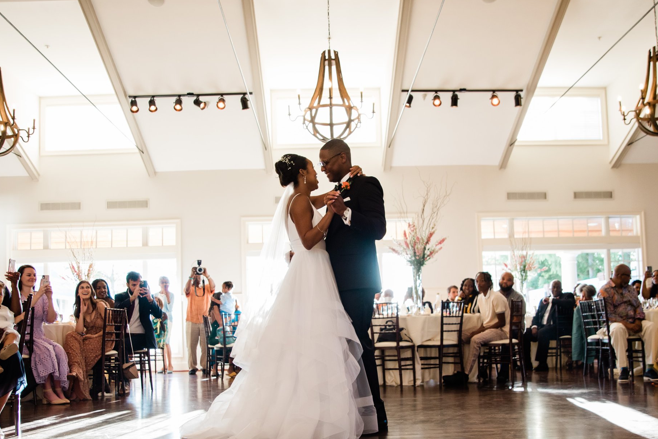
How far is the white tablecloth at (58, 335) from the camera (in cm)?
591.4
